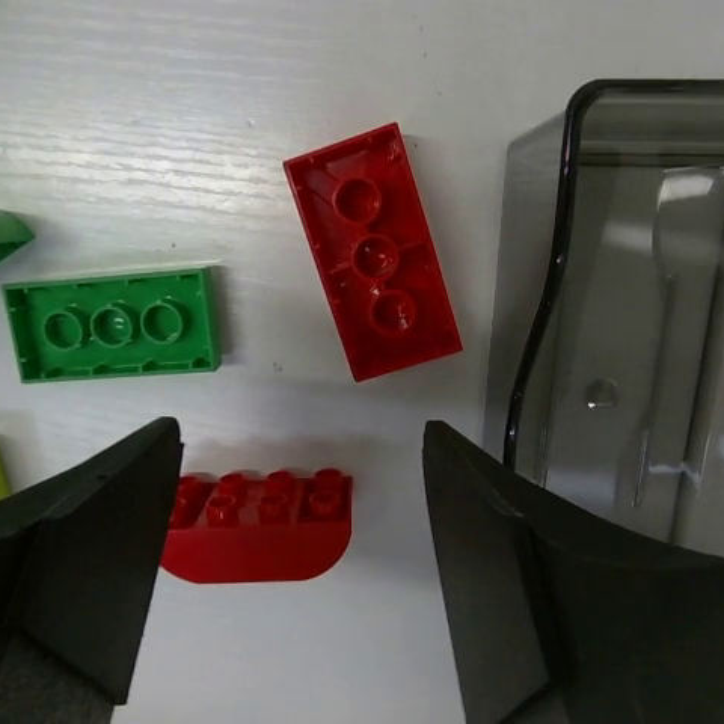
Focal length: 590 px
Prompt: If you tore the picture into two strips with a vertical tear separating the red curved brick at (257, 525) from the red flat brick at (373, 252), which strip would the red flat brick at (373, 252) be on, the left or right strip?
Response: right

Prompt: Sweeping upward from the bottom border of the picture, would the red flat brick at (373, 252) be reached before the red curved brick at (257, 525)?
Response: no

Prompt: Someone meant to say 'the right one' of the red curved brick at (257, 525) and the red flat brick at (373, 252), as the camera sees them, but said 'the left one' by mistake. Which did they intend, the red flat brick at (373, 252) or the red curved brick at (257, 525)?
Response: the red flat brick

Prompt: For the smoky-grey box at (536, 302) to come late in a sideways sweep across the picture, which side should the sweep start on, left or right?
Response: left

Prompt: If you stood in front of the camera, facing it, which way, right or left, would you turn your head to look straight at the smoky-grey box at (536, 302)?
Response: left

